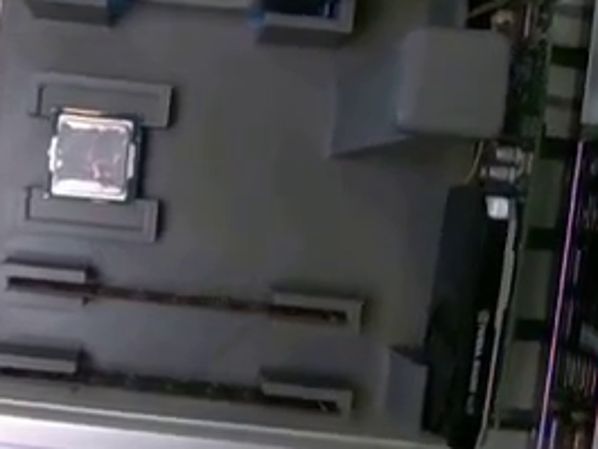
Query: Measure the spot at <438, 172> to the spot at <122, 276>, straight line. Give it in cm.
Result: They're about 13.9cm apart.
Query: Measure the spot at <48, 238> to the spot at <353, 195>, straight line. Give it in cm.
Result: They're about 12.7cm apart.
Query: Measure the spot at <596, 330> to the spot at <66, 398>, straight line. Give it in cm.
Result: They're about 21.0cm apart.
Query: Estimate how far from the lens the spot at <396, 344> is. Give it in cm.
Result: I'd say 38.5cm.
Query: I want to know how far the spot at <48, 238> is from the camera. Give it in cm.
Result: Depth: 35.5cm.
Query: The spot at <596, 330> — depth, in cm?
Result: About 36.0cm.
